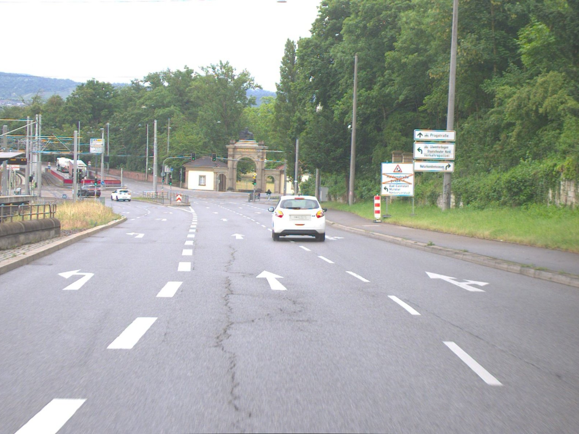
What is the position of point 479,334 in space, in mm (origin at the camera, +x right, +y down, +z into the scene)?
(2044, 1258, 13371)

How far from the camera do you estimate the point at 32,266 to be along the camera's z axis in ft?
76.7

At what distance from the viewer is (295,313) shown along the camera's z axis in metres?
15.3

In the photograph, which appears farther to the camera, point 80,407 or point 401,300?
point 401,300

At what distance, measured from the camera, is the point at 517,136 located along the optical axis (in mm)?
60221

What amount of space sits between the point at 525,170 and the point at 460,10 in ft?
63.3

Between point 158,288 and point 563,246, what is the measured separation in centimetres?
1463

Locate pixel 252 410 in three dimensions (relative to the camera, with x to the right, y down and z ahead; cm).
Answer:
(-26, 135, 872)

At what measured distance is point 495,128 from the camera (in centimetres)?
6769

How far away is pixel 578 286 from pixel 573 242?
10.2 meters

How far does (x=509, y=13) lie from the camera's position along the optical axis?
66.6 metres

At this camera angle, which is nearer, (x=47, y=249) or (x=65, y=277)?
(x=65, y=277)

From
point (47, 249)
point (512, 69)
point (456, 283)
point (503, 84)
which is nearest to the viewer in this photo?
point (456, 283)

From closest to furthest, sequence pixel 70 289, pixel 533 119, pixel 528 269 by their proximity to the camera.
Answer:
pixel 70 289, pixel 528 269, pixel 533 119

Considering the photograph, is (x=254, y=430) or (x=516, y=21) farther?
(x=516, y=21)

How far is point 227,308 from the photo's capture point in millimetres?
15790

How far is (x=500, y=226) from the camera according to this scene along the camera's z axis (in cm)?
3959

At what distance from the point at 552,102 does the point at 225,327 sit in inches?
1617

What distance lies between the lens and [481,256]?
2836cm

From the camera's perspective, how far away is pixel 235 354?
11590mm

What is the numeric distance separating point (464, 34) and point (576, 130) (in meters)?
22.6

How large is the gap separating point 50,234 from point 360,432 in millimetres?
26025

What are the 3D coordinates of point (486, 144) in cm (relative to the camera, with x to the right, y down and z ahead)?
(1045, -381, 6569)
